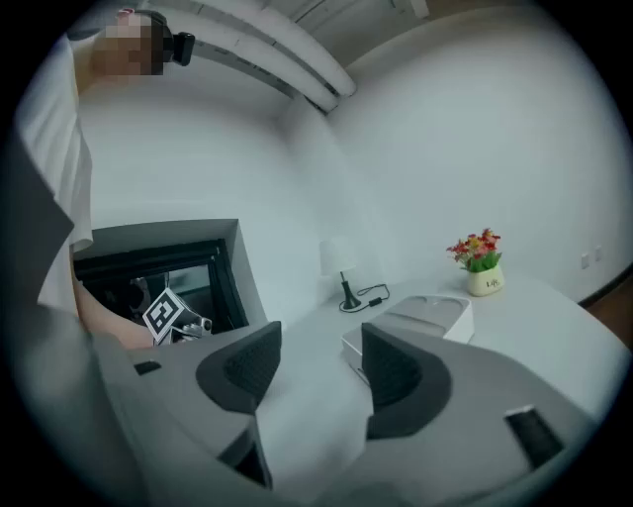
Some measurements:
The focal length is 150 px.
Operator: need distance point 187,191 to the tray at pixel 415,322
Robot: ~37.8 inches
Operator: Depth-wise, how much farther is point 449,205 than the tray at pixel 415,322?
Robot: ~16.9 inches
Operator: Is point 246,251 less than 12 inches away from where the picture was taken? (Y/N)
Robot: N
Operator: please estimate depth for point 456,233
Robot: ~26.8 inches
